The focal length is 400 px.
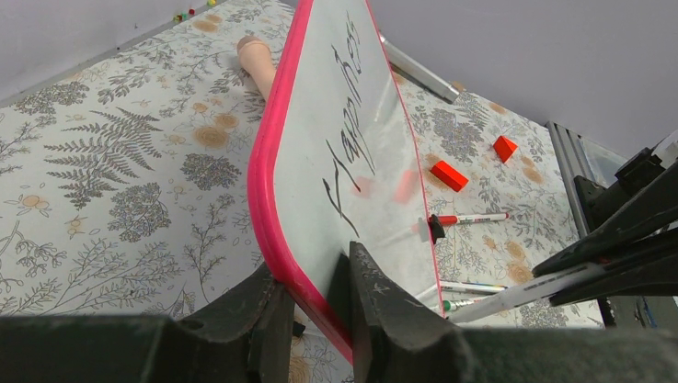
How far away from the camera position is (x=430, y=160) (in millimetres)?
604

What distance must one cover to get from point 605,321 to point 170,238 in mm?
512

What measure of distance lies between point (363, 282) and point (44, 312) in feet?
0.928

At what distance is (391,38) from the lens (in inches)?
33.98

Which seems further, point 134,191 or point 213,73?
point 213,73

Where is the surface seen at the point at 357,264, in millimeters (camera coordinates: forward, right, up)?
(116, 5, -21)

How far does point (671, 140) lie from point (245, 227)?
0.552m

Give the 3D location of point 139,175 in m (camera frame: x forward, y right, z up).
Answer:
(0.388, -0.200, 0.016)

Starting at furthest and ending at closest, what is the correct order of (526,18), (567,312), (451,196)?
(526,18) > (451,196) > (567,312)

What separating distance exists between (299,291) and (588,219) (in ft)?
2.177

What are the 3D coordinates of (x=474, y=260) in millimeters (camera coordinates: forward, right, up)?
(476, 162, -83)

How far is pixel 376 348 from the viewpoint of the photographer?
2.49 inches

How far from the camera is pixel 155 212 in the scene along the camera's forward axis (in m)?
0.363

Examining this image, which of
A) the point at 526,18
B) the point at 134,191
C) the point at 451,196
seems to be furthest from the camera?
the point at 526,18

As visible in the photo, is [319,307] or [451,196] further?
[451,196]

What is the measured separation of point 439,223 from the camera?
48.0 centimetres

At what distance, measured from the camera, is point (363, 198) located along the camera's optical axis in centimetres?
19.8

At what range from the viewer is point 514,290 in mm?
195

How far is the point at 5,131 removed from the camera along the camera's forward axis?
367 millimetres

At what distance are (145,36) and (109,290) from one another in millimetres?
446

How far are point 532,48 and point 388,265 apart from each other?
0.775 meters

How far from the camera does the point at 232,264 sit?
1.162ft
